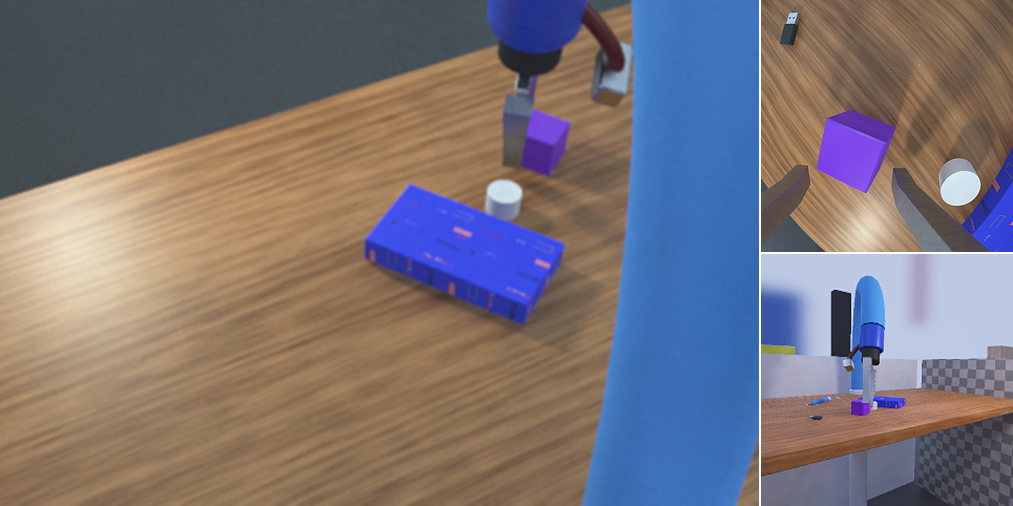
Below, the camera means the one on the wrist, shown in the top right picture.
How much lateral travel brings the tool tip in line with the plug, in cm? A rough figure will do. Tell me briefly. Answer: Something like 6 centimetres to the left.
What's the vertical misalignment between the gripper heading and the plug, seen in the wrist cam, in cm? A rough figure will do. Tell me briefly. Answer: 12 centimetres up.
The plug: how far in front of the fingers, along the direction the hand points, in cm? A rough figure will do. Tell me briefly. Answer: Looks like 4 centimetres.
